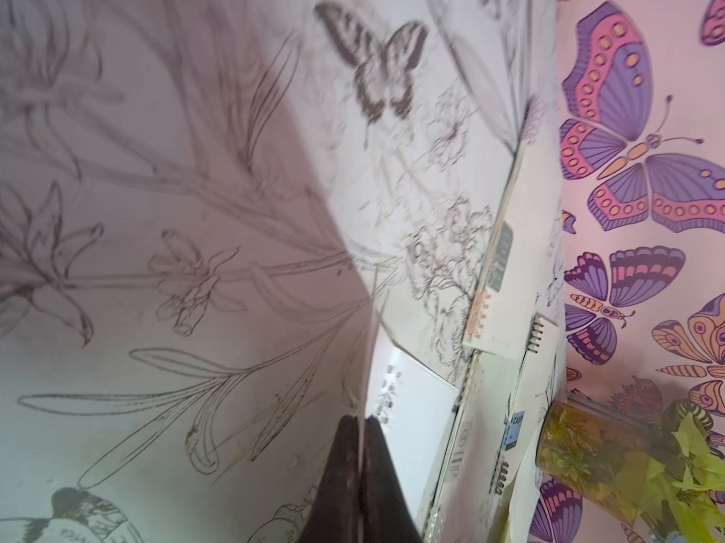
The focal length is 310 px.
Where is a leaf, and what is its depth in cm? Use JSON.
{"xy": [50, 300], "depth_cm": 9.5}
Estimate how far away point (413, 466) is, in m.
0.281
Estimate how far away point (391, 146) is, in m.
0.196
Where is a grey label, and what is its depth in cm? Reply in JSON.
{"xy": [502, 252], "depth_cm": 33.1}
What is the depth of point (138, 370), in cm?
11.6
